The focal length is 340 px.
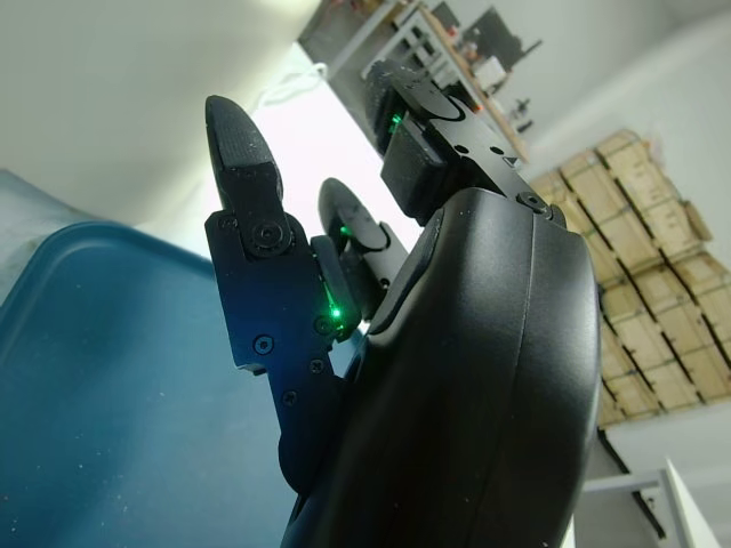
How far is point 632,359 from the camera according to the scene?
270.0 centimetres

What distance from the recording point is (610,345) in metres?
2.76

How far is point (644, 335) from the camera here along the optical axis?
2.61 metres

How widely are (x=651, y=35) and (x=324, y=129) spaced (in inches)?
154.95

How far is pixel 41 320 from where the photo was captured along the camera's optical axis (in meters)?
0.16

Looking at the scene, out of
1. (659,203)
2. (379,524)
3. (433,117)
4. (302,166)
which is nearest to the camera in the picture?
(379,524)

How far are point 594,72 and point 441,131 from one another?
408.6 cm

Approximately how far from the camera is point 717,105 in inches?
95.29

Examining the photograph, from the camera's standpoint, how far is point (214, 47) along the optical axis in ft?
0.44

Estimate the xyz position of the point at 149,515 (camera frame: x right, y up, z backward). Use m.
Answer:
(-0.095, -0.113, -0.156)

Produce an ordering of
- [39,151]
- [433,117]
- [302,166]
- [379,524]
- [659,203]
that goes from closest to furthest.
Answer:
[379,524]
[433,117]
[39,151]
[302,166]
[659,203]

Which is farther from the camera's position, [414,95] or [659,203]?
[659,203]

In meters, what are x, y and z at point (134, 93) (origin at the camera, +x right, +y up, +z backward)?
(-0.094, 0.075, -0.145)

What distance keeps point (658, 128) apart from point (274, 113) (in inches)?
134.48

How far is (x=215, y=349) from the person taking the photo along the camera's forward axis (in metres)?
0.22

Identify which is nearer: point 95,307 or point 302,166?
point 95,307

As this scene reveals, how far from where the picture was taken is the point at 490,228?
0.216ft

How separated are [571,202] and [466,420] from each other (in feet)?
10.73

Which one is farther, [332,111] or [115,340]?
[332,111]

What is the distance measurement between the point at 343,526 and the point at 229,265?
0.05 meters

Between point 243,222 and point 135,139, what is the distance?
12.7 cm

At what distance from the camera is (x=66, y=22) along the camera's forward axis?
0.13 meters

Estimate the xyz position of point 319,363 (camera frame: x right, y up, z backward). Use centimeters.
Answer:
(-0.8, -1.9, -7.1)
